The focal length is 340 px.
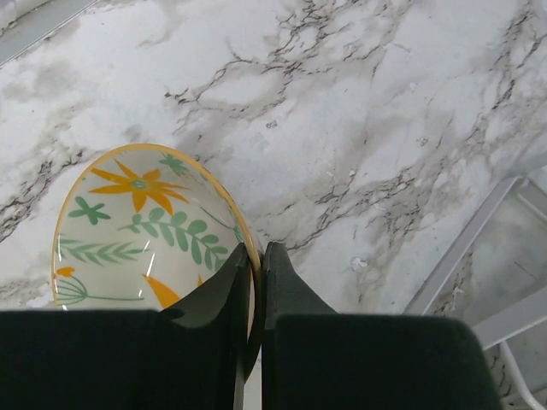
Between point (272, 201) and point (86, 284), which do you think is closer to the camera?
point (86, 284)

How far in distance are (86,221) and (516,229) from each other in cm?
27.3

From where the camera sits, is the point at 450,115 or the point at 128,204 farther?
the point at 450,115

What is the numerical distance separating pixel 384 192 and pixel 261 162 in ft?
0.278

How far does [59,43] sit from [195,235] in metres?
0.163

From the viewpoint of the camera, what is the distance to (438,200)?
0.754 feet

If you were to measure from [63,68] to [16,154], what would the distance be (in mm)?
62

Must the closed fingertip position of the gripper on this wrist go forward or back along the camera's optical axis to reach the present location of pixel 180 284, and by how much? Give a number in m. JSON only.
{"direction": "forward", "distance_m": 0.025}

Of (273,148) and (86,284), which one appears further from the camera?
(273,148)

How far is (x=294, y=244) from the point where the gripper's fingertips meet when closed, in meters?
0.069

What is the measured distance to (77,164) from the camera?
0.677 ft

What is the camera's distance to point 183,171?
0.144 m

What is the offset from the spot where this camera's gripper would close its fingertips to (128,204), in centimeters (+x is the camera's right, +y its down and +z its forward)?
(-6.6, -2.1, 1.7)

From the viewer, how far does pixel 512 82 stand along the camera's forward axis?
24.7 centimetres

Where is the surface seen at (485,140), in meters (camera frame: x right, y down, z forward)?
(0.151, -0.050, 0.239)

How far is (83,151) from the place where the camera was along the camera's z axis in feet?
0.682

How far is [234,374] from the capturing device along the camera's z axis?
6.4cm

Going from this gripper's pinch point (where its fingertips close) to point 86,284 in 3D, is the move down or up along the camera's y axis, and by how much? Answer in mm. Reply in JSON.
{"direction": "down", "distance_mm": 19}

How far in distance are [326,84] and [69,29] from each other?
0.173 m

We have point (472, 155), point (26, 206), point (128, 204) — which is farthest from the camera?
point (472, 155)

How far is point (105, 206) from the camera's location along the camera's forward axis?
0.165 metres

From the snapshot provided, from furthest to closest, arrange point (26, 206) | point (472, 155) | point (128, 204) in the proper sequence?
1. point (472, 155)
2. point (26, 206)
3. point (128, 204)

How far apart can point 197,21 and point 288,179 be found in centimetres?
12.5

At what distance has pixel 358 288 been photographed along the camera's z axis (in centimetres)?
21.7

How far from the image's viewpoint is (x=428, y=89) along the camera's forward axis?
0.783 ft

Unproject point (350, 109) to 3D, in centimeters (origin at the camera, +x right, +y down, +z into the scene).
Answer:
(5.1, -6.9, 23.0)

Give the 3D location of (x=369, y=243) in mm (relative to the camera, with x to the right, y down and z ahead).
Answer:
(61, 23, 221)
